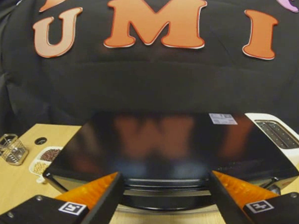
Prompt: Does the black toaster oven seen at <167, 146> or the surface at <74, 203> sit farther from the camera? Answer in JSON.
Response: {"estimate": "black toaster oven seen at <167, 146>"}

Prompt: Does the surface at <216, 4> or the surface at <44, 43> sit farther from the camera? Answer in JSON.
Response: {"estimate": "surface at <44, 43>"}

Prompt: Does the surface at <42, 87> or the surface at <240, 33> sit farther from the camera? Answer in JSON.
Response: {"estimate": "surface at <42, 87>"}

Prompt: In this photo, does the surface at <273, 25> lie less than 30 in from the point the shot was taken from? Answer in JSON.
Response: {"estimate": true}

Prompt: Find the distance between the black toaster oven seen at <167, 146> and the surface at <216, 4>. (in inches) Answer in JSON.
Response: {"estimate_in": 20.6}

